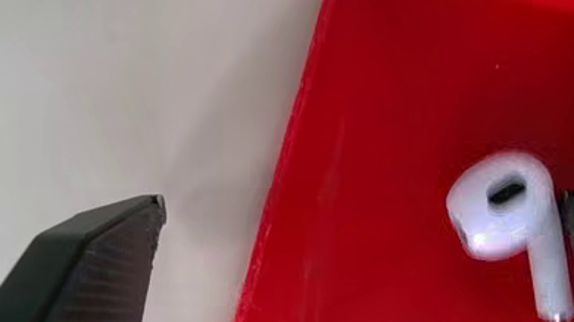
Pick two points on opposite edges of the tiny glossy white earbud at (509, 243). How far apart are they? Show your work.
True size ≈ 1.6 cm
Opposite edges: (468, 252), (561, 232)
Size in pixels = √((561 - 468)² + (252 - 232)²) = 95 px
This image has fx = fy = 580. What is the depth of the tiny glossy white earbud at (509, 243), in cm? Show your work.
Depth = focal length · true size / size in pixels = 580 · 1.6 / 95 = 9.8 cm
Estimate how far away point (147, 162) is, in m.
0.106
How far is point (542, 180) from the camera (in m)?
0.094
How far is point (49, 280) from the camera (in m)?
0.065
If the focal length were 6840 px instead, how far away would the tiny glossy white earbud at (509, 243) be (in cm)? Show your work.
Depth = focal length · true size / size in pixels = 6840 · 1.6 / 95 = 115.2 cm
